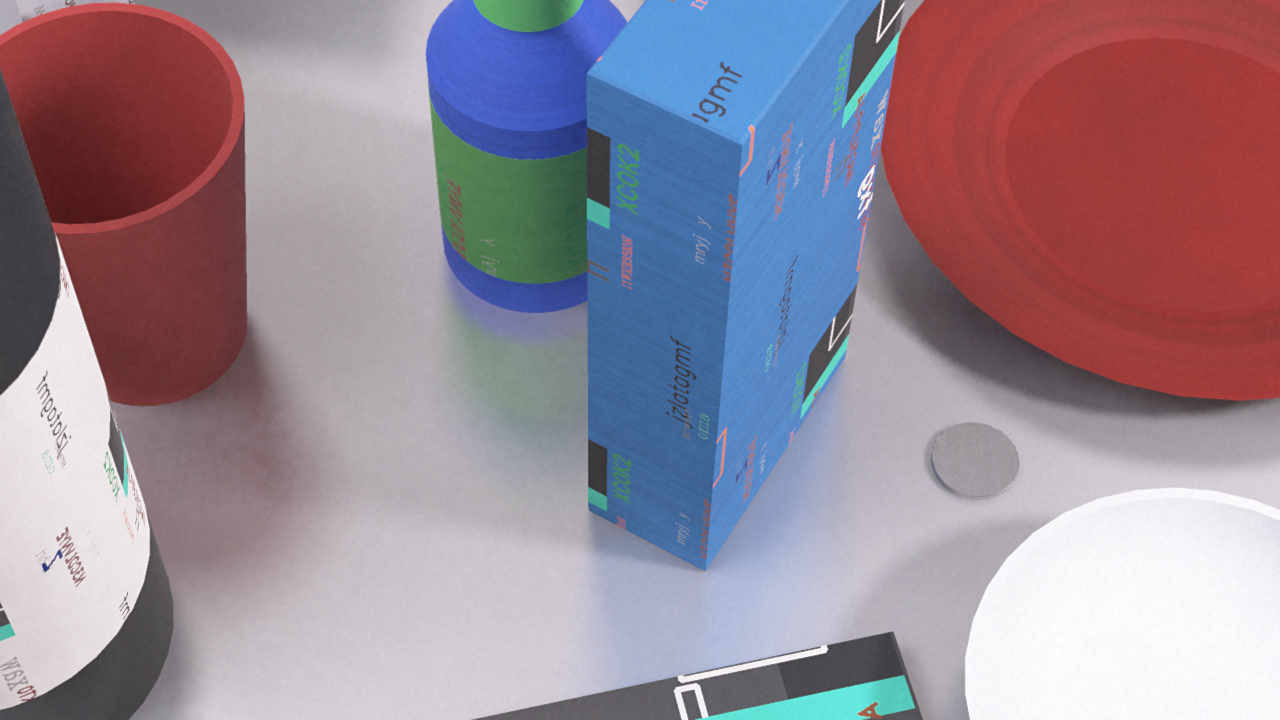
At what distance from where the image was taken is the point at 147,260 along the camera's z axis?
22.54 inches

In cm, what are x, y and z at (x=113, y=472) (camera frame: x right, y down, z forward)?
(-12.4, 2.7, 52.7)

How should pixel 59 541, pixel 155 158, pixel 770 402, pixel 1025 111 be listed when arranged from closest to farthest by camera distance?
pixel 59 541 → pixel 770 402 → pixel 155 158 → pixel 1025 111

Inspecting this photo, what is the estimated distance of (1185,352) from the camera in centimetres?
64.2

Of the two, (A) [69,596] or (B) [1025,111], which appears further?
(B) [1025,111]

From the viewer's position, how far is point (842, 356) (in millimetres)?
649

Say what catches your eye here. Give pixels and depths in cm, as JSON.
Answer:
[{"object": "box", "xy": [723, 246], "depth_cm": 49.2}, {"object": "coin", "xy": [975, 461], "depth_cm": 63.3}]

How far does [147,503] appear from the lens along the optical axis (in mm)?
623

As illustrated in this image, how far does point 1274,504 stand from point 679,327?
204mm

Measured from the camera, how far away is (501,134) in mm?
595

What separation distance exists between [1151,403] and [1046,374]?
0.031m

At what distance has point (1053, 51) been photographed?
2.349 feet

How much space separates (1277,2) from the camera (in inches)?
28.38

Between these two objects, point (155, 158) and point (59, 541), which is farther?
point (155, 158)

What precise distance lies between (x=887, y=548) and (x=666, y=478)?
2.89 inches

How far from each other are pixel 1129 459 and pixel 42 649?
304 mm

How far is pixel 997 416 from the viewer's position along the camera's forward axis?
0.644 meters

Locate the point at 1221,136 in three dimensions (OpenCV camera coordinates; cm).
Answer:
(18.2, -7.0, 69.9)
